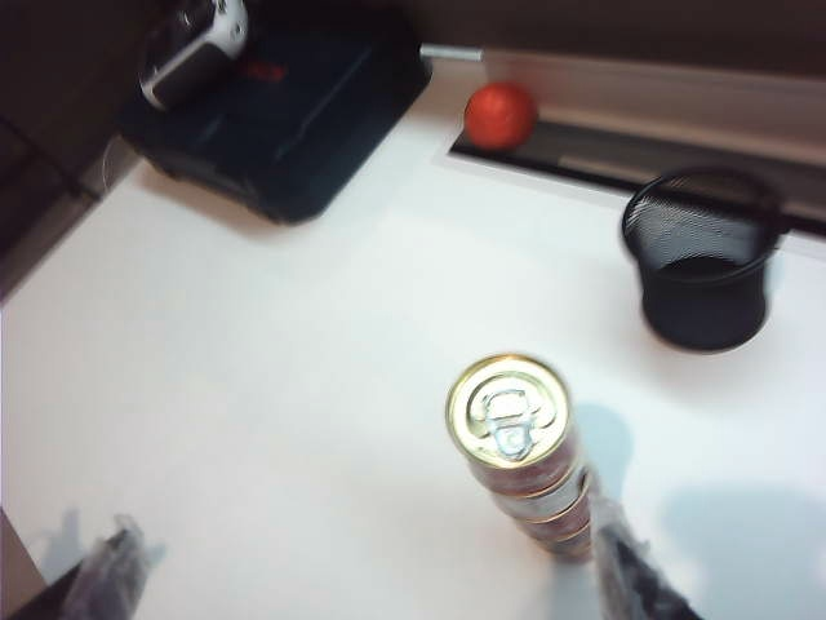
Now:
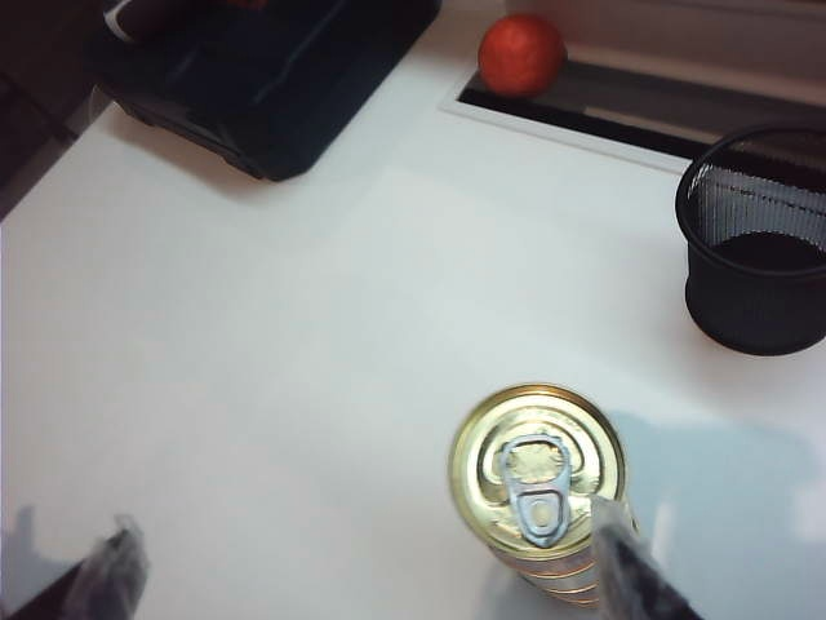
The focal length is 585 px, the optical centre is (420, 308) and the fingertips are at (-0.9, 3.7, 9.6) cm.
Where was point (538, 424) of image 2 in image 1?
[510, 381]
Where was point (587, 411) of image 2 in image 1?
[547, 371]
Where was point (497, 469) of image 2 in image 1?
[481, 412]
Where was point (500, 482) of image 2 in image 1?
[483, 420]
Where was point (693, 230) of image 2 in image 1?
[639, 254]
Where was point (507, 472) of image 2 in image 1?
[488, 413]
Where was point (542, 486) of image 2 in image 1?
[513, 422]
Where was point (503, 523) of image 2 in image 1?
[485, 449]
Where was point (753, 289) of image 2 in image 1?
[684, 296]
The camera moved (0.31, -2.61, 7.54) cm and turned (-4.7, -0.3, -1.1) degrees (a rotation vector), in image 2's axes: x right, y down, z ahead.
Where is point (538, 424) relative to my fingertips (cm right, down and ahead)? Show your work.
Match in image 1: (510, 381)
Lens distortion: small
Corrected for the turn = (510, 381) rotated by (4.7, 0.3, 1.1) degrees = (512, 334)
Shift in y = 334 − 424 = -90 px
Pixels from centre = 334 − 308 = 26 px
Depth = (focal length × move down − pixels from centre × move ahead) / shift = (585 × (-2.61) − 26 × 7.54) / (-90) = (-1526.85 − 196.04) / (-90) = -1722.89 / (-90) = 19.1 cm
Right of the camera = (x − centre x) × depth / focal length = (538 − 420) × 19.1 / 585 = 3.9 cm
Down from the camera = (y − centre y) × depth / focal length = (424 − 308) × 19.1 / 585 = 3.8 cm
Offset = (right, down, depth) − fingertips = (3.9, 3.8, 19.1) − (-0.9, 3.7, 9.6) = (4.8, 0.1, 9.5) cm
Is that point where the fingertips would close? no
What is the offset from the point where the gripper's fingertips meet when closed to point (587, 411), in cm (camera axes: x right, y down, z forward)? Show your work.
Match in image 1: (547, 371)
Lens distortion: small
Corrected for the turn = (547, 371) rotated by (4.7, 0.3, 1.1) degrees = (549, 325)
Shift in y = 325 − 411 = -86 px
Pixels from centre = 325 − 308 = 17 px
Depth = (focal length × move down − pixels from centre × move ahead) / shift = (585 × (-2.61) − 17 × 7.54) / (-86) = (-1526.85 − 128.18) / (-86) = -1655.03 / (-86) = 19.2 cm
Right of the camera = (x − centre x) × depth / focal length = (587 − 420) × 19.2 / 585 = 5.5 cm
Down from the camera = (y − centre y) × depth / focal length = (411 − 308) × 19.2 / 585 = 3.4 cm
Offset = (right, down, depth) − fingertips = (5.5, 3.4, 19.2) − (-0.9, 3.7, 9.6) = (6.4, -0.3, 9.6) cm
Is that point where the fingertips would close? no
